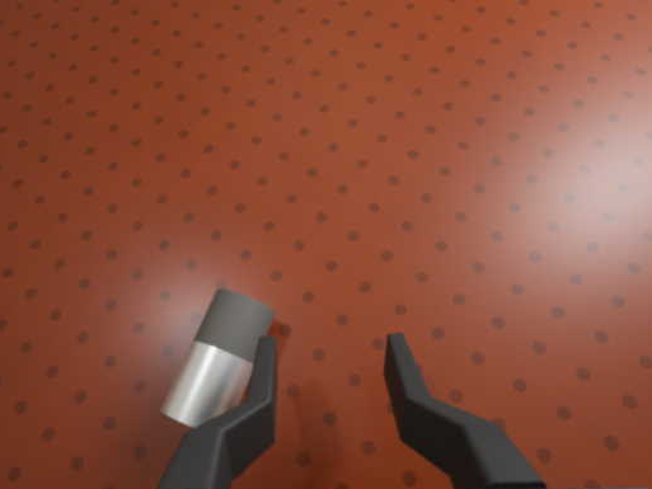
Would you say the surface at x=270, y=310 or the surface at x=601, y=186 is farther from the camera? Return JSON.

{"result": "surface at x=601, y=186"}

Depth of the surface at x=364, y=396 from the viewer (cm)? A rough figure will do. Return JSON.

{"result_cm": 17}

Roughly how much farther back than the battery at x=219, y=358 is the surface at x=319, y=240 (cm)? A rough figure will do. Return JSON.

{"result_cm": 5}

